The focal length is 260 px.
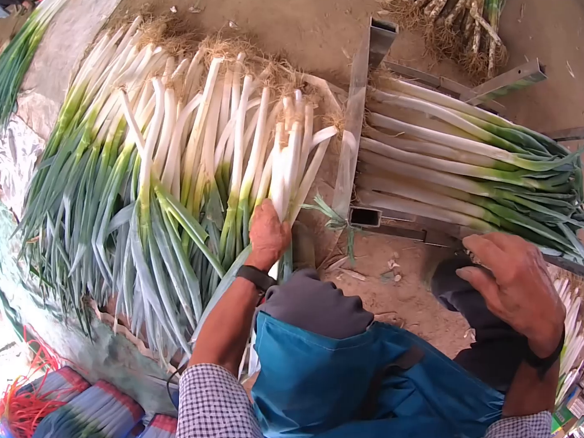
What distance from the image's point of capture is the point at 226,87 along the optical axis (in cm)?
57.3

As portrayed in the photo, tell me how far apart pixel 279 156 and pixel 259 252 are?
22.6 centimetres

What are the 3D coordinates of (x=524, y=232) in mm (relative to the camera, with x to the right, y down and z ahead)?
(501, 32, 374)

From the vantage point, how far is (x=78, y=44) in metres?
0.566

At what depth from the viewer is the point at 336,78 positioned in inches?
24.05

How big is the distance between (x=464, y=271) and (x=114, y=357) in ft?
3.829

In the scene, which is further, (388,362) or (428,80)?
(428,80)

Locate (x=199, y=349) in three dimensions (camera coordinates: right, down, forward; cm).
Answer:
(-13.7, 19.6, 32.6)

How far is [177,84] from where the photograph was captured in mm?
527

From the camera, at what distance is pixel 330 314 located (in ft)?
0.767

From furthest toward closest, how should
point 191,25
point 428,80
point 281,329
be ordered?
point 191,25, point 428,80, point 281,329

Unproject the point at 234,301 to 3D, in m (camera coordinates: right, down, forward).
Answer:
(-0.092, 0.134, 0.389)

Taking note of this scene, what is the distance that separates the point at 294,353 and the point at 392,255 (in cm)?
53.0

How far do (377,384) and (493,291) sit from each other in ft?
0.735

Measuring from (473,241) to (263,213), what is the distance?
0.390 meters

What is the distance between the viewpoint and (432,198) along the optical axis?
0.429 metres

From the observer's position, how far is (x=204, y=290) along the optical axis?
0.656 m

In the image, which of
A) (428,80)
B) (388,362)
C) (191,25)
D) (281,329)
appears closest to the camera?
(281,329)

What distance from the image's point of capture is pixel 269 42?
23.26 inches

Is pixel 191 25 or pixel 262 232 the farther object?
pixel 191 25

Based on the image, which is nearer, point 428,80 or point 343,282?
point 428,80

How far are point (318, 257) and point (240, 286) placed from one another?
0.997ft

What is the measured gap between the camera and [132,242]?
49.9cm
